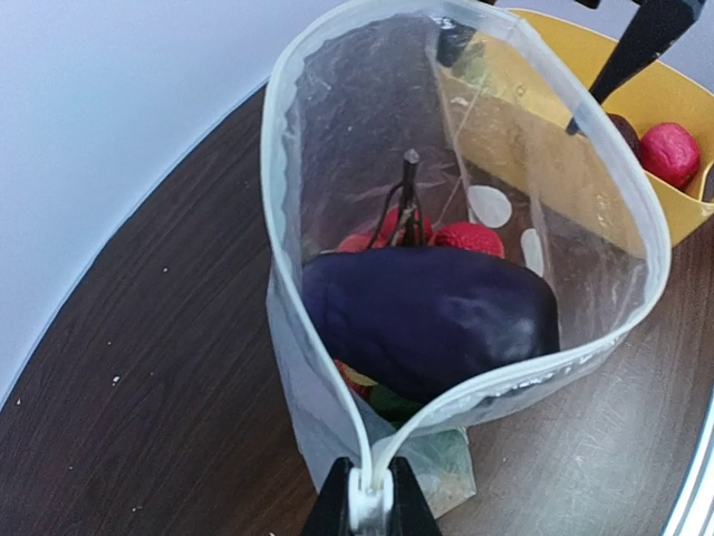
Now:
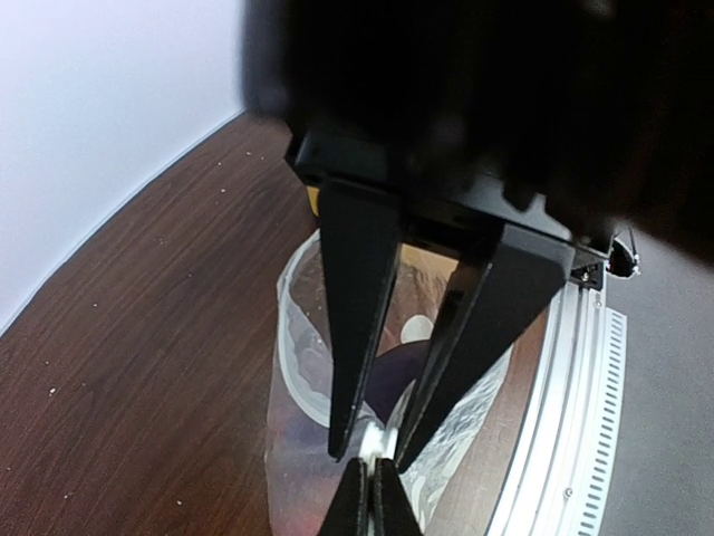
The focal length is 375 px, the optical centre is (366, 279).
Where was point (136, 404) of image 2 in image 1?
[218, 405]
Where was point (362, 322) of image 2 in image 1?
moved
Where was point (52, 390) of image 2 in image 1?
[116, 378]
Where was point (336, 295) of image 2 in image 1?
moved
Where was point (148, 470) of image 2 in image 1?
[234, 491]
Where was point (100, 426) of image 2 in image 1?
[174, 428]
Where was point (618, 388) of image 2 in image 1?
out of view
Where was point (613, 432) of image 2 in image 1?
out of view
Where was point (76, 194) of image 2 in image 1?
[139, 135]
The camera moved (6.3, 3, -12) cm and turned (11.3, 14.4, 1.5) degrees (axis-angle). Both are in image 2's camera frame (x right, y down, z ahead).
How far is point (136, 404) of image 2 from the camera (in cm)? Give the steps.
Same point in image 1: (218, 405)
Lens distortion: too large to triangulate
Estimated depth ≈ 36.3 cm
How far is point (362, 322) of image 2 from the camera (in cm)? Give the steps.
Same point in image 1: it moved, so can't triangulate
Estimated depth ≈ 9.1 cm
